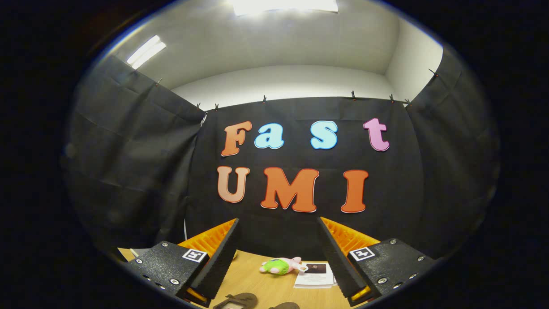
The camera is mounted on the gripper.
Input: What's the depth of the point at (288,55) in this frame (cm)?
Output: 196 cm.
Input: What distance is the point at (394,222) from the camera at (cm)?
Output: 59 cm.
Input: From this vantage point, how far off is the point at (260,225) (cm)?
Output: 87 cm.
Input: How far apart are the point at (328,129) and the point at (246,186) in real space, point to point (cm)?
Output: 76 cm.
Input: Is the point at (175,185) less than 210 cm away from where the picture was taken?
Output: Yep.
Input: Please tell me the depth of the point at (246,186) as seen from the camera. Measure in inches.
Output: 40 in.
